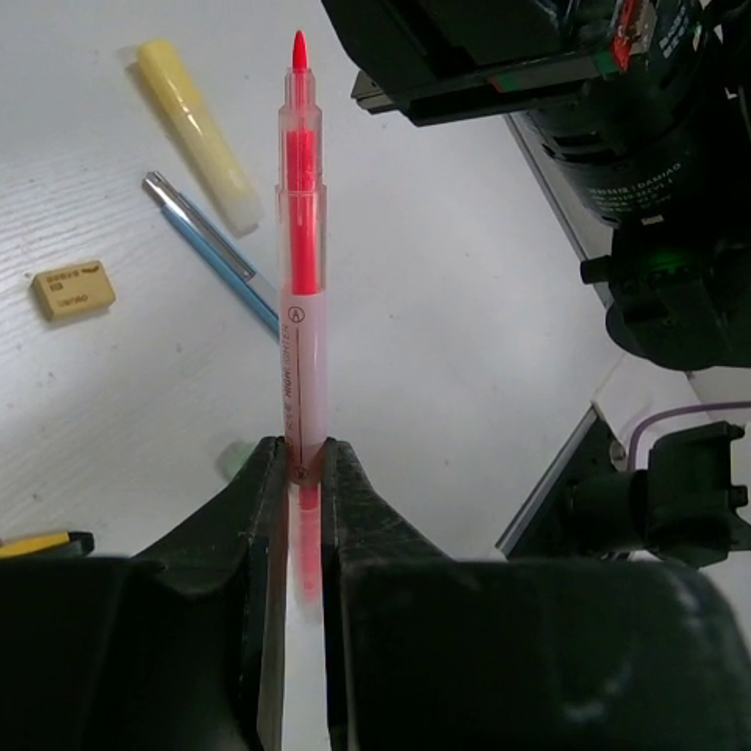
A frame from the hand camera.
[request] Swinging the camera right or left: which one points it more at the tan eraser?
[reply] Left.
[request] In a photo editor, should I drag the pink pen at (302, 282) right or left to bring it horizontally closer to the tan eraser?
[reply] Left.
[request] Of the statements the tan eraser is nearer or the pink pen at (302, 282) is nearer, regarding closeness to the lens, which one holds?
[reply] The pink pen is nearer.
